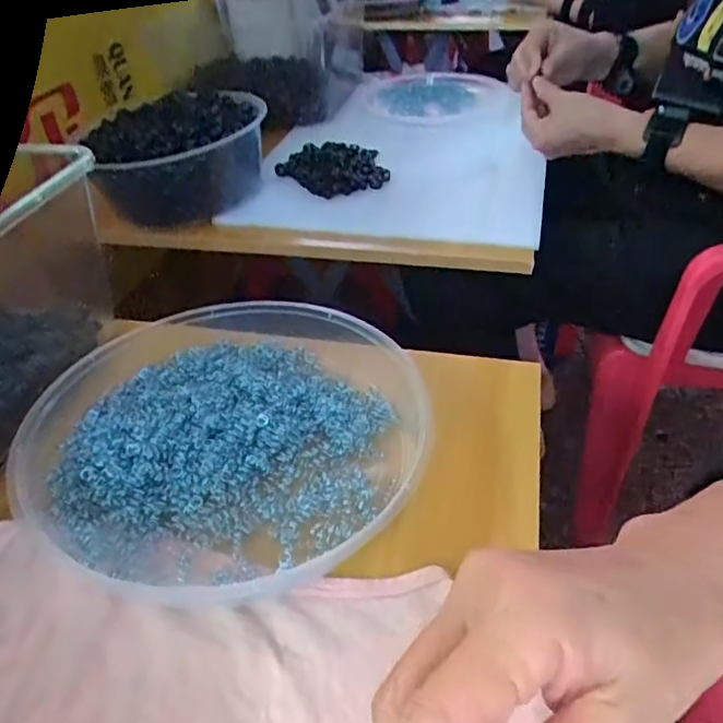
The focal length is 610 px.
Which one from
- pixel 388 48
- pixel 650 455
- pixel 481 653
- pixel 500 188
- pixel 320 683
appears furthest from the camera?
pixel 388 48

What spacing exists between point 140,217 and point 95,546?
46.3 centimetres

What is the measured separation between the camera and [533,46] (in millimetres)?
635

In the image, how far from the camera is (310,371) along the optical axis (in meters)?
0.425

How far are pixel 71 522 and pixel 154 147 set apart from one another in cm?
47.4

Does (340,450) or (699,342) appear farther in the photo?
(699,342)

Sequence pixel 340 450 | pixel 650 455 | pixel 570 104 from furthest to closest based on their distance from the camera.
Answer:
pixel 650 455
pixel 570 104
pixel 340 450

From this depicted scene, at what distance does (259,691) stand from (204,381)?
19.3cm

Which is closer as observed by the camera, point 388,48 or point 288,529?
point 288,529

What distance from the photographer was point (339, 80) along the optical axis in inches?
47.62

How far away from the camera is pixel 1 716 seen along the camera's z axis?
0.270m

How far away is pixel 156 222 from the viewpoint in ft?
2.255

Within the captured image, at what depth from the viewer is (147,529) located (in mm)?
328

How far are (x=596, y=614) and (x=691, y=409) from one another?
1021 mm

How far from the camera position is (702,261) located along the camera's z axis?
2.023 feet

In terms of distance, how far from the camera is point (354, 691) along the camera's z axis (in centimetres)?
27.0

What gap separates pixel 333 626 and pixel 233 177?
560mm

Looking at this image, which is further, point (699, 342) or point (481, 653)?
point (699, 342)

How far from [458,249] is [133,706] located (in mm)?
503

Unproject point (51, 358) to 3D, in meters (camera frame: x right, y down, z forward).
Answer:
(-0.207, -0.002, 0.408)

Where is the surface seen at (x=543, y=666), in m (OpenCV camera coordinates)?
(0.049, 0.082, 0.163)

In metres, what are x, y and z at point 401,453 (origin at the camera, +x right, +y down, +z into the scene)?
(0.024, 0.056, 0.370)

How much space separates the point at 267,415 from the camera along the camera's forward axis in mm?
375
